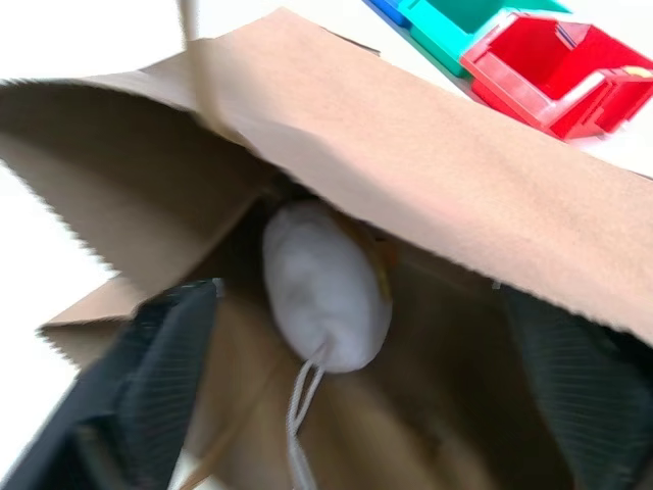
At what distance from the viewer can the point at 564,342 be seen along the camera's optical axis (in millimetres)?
71

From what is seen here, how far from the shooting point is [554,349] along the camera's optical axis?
7.4cm

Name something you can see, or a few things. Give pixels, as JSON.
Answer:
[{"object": "white egg-shaped plush toy", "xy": [324, 281]}]

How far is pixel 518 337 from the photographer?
0.085 metres

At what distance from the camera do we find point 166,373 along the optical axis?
0.067m

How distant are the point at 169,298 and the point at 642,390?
79 millimetres

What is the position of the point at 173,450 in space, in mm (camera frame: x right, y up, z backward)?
(-26, -36, -70)

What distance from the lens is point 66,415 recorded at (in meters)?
0.056

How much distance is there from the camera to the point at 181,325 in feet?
0.246

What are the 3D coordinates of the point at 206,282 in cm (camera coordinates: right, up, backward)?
(-2.7, -0.9, -9.4)

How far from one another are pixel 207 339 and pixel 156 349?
0.026 m

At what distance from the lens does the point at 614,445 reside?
0.197 ft

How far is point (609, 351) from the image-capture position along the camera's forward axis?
0.062 meters
